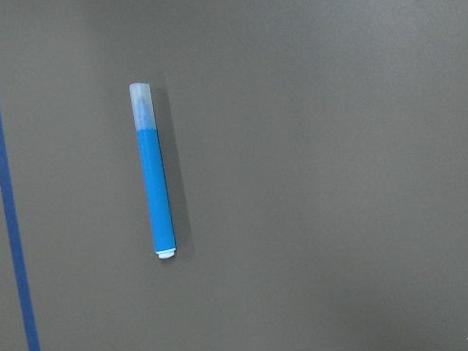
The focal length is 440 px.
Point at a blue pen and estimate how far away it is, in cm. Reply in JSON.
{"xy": [165, 243], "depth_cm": 32.8}
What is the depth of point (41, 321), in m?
0.35
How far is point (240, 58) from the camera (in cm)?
33.3
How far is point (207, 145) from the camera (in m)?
0.34
